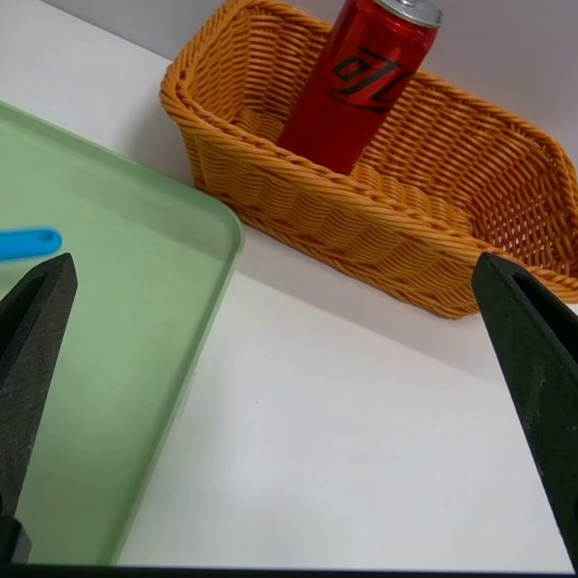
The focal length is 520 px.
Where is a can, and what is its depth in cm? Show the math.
Pixel: (378, 45)
Opposite edges: (320, 56), (399, 96)
Apparent span = √((399 − 320)² + (96 − 56)²) = 89 px
True span ≈ 5.2 cm
Distance = focal length × true span / apparent span = 520 × 5.2 / 89 = 30.4 cm
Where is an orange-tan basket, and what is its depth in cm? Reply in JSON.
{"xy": [460, 189], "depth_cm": 45.0}
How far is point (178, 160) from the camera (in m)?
0.399
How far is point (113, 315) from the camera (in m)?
0.300
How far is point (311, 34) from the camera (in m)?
0.415
